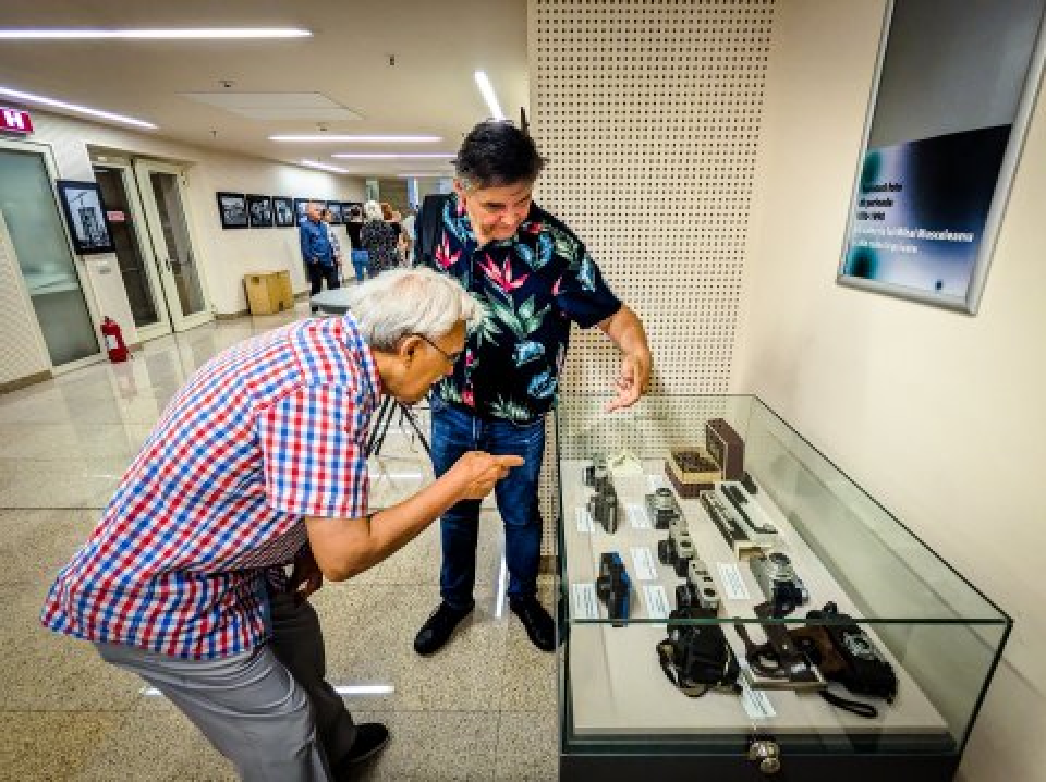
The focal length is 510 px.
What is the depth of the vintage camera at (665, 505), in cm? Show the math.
Edge pixels: (653, 490), (669, 527)
Real span ~ 13.2 cm
Apparent span = sqrt((669 - 653)**2 + (527 - 490)**2) = 40 px
Depth = focal length * real span / apparent span = 510 * 13.2 / 40 = 168.3 cm
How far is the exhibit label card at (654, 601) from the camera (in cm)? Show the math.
Edge pixels: (656, 584), (656, 619)
Real span ~ 8.7 cm
Apparent span = 619 - 584 = 35 px
Depth = focal length * real span / apparent span = 510 * 8.7 / 35 = 126.8 cm
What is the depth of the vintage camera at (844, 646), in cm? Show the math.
Edge pixels: (808, 612), (889, 703)
Real span ~ 26.8 cm
Apparent span = sqrt((889 - 808)**2 + (703 - 612)**2) = 122 px
Depth = focal length * real span / apparent span = 510 * 26.8 / 122 = 112.0 cm
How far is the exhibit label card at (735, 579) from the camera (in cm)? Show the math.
Edge pixels: (723, 562), (740, 600)
Real span ~ 11.1 cm
Apparent span = sqrt((740 - 723)**2 + (600 - 562)**2) = 42 px
Depth = focal length * real span / apparent span = 510 * 11.1 / 42 = 134.8 cm
